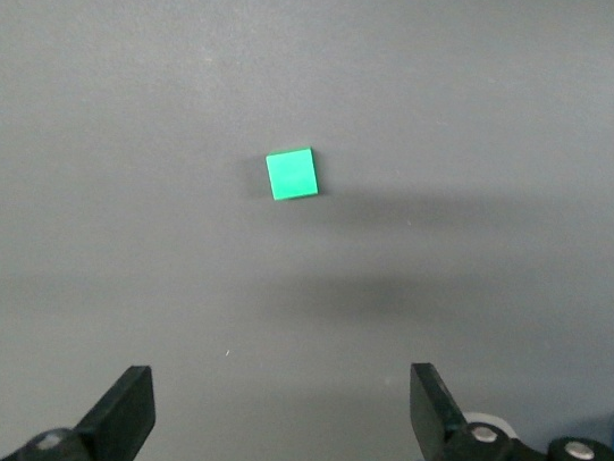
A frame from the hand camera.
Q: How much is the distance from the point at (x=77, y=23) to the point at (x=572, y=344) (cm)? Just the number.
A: 51.2
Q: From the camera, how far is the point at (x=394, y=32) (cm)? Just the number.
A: 34.2
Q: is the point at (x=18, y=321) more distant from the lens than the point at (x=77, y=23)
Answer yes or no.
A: Yes.
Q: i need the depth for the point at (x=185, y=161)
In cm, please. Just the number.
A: 36.7
